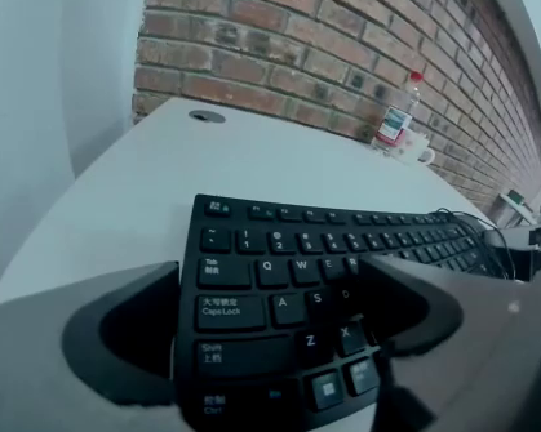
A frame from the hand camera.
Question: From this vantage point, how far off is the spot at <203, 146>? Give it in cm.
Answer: 22.6 cm

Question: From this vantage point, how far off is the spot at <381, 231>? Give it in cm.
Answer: 13.9 cm

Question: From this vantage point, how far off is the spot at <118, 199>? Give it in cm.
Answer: 12.9 cm

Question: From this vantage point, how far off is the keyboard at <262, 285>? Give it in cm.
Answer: 10.1 cm

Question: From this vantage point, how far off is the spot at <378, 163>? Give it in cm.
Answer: 39.1 cm

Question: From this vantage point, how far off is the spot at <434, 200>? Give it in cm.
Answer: 33.2 cm

